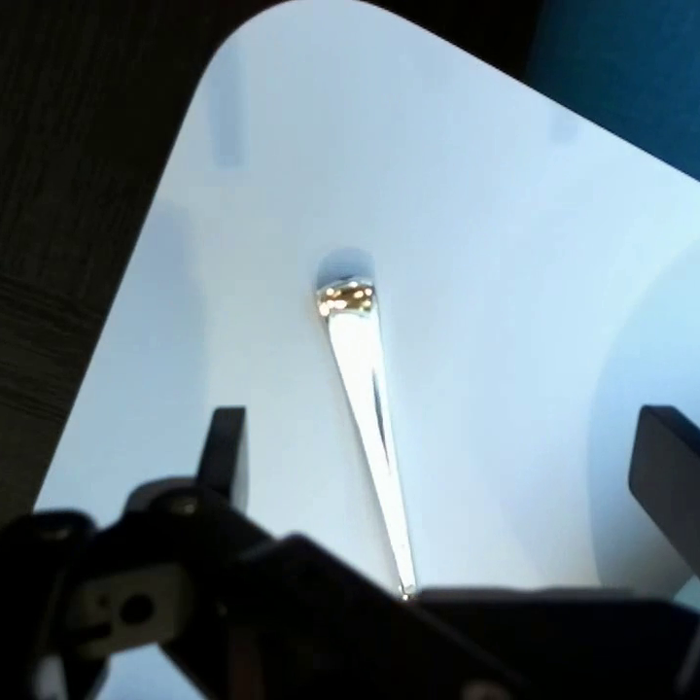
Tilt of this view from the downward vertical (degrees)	18
